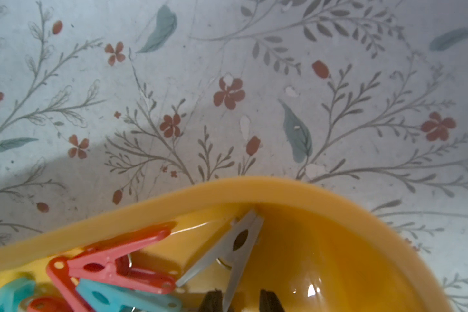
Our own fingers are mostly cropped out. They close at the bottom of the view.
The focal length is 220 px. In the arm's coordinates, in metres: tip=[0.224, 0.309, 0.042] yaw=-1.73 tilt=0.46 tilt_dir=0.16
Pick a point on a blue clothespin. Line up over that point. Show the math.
Blue clothespin: pixel (110, 299)
Spot straight below the gripper: (247, 281)
Offset right in the image ≈ -0.071 m
Offset up in the image ≈ -0.008 m
Image right, in the arm's axes = (cos(yaw), sin(yaw)) = (cos(-1.73), sin(-1.73)) = (-0.159, -0.987)
Image up, in the arm's axes = (-sin(yaw), cos(yaw)) = (0.987, -0.159)
Move = offset right · image right + offset up · image up = -0.071 · (-0.159, -0.987) + (-0.008) · (0.987, -0.159) = (0.003, 0.071) m
New position = tip + move = (0.224, 0.309) + (0.003, 0.071) = (0.227, 0.380) m
Length of the move = √(0.003² + 0.071²) = 0.071 m
Already lined up (within 0.02 m)? 0.071 ≥ 0.02, so no
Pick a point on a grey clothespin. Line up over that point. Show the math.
Grey clothespin: pixel (230, 251)
Spot straight below the gripper: (247, 281)
Offset right in the image ≈ -0.008 m
Offset up in the image ≈ 0.017 m
Image right, in the arm's axes = (cos(yaw), sin(yaw)) = (cos(-1.73), sin(-1.73)) = (-0.159, -0.987)
Image up, in the arm's axes = (-sin(yaw), cos(yaw)) = (0.987, -0.159)
Move = offset right · image right + offset up · image up = -0.008 · (-0.159, -0.987) + 0.017 · (0.987, -0.159) = (0.018, 0.005) m
New position = tip + move = (0.224, 0.309) + (0.018, 0.005) = (0.242, 0.314) m
Length of the move = √(0.018² + 0.005²) = 0.019 m
Already lined up (within 0.02 m)? 0.019 < 0.02, so yes
